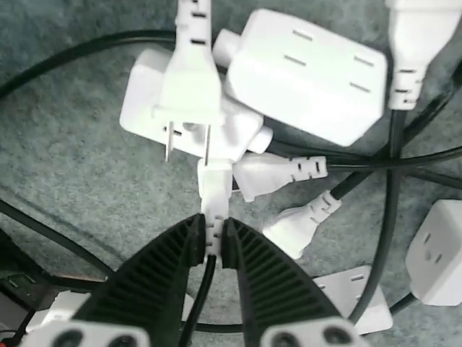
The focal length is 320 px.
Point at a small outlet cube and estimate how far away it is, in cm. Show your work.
Location: (436, 254)
Opposite edges: (433, 204), (433, 305)
Span in pixels = 305 - 204 = 101 px
True span ≈ 4.9 cm
Depth = focal length * true span / span in pixels = 320 * 4.9 / 101 = 15.5 cm
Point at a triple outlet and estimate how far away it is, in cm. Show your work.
Location: (311, 71)
Opposite edges: (216, 40), (382, 108)
Span in pixels = sqrt((382 - 216)^2 + (108 - 40)^2) = 179 px
True span ≈ 5.8 cm
Depth = focal length * true span / span in pixels = 320 * 5.8 / 179 = 10.4 cm
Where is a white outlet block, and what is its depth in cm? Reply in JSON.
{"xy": [138, 100], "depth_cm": 11.6}
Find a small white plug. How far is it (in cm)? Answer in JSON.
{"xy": [215, 185], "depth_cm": 12.9}
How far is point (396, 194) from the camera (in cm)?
13.9
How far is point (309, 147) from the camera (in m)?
0.141
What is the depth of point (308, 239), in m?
0.159
